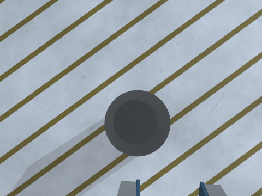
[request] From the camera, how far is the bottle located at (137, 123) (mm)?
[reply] around 214 mm
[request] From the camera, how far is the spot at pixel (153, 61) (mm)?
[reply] around 341 mm
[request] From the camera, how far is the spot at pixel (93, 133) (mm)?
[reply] around 338 mm
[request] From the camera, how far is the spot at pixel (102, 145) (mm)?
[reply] around 336 mm
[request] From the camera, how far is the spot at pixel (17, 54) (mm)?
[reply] around 351 mm
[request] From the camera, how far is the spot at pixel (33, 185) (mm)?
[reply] around 336 mm
